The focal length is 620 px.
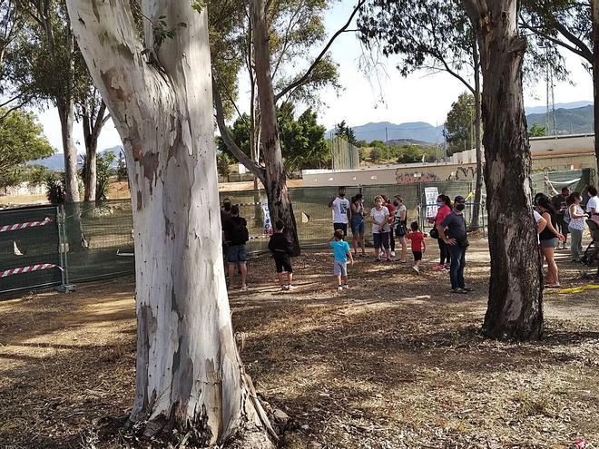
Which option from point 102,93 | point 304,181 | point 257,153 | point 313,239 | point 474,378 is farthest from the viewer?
point 304,181

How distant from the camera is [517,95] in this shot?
7.88 m

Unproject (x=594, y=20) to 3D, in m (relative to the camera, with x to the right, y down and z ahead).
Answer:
(5.77, -3.99, 12.20)

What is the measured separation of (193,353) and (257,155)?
2529cm

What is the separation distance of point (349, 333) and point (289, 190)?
35.4ft

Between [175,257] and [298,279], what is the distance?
9.27m

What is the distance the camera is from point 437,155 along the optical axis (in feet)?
233

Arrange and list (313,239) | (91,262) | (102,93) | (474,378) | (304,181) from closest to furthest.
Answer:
(102,93) < (474,378) < (91,262) < (313,239) < (304,181)

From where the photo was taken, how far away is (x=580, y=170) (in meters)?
26.8

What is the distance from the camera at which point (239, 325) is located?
9.35m

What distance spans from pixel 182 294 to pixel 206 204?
2.35ft

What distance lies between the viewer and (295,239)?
55.7ft

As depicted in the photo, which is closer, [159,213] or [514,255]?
[159,213]

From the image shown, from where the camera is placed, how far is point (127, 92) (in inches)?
175

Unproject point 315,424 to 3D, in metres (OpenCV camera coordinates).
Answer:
(0.13, 1.72, 5.27)

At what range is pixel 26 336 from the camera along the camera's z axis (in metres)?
9.68

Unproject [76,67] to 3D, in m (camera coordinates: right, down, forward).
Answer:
(-8.00, -5.64, 21.90)

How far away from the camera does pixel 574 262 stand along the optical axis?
14.4m

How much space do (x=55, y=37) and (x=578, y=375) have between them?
21.1 metres

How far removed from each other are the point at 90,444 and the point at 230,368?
3.85 ft

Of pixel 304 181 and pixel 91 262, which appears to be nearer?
pixel 91 262

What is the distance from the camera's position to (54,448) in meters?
4.81

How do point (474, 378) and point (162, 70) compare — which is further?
point (474, 378)
